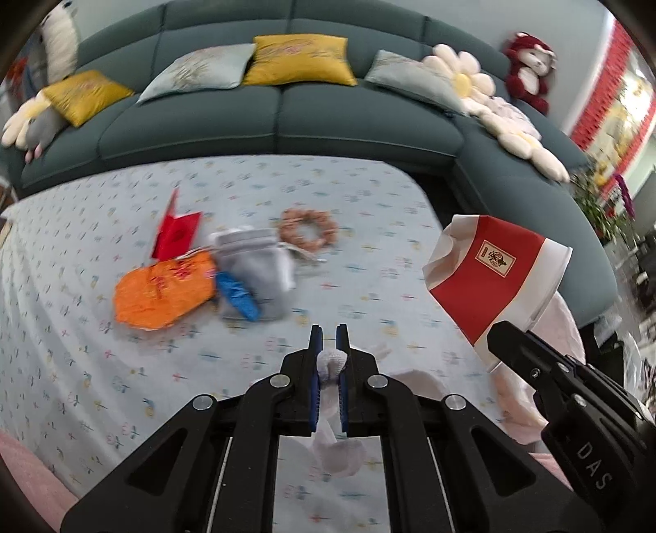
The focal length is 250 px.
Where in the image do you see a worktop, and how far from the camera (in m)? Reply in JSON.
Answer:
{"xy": [369, 214], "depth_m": 0.364}

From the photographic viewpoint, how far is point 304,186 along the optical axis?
380mm

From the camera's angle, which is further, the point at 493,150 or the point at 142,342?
the point at 493,150

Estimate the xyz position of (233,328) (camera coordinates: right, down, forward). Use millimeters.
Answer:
(-99, 64, 243)

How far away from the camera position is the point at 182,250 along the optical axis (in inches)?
10.39

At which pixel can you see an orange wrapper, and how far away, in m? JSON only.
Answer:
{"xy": [165, 292], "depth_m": 0.227}

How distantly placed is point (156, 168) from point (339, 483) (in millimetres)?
544

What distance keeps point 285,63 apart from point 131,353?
3.316 ft

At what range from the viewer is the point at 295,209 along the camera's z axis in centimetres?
32.6

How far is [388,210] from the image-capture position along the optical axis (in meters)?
0.38

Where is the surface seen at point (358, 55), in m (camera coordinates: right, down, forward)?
(0.146, -1.027, 0.904)

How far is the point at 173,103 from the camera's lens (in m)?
0.62

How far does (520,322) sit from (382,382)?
0.293 feet

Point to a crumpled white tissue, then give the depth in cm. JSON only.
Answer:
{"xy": [332, 362], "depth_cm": 9.0}

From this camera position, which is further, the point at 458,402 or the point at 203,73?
the point at 203,73

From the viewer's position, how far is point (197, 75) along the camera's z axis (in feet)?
2.06

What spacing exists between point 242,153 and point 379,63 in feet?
2.43

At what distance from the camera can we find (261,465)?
0.147 feet

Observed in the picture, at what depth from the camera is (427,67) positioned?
0.80 m

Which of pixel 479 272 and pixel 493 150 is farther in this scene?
pixel 493 150
